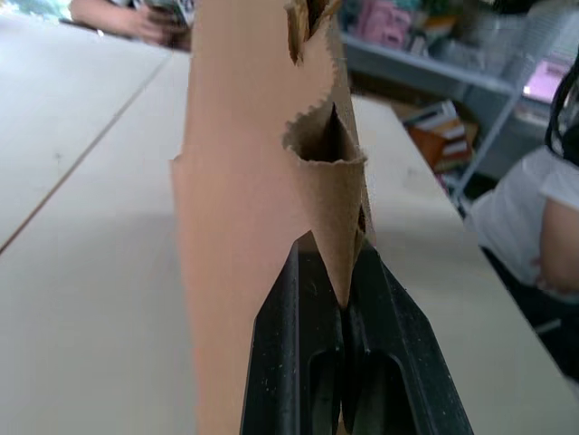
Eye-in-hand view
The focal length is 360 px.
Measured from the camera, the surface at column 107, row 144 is 34.4 cm away.
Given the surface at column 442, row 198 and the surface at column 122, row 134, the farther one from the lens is the surface at column 442, row 198.
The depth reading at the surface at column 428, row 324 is 6.4 cm.
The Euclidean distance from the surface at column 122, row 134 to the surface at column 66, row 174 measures 8.6 cm.
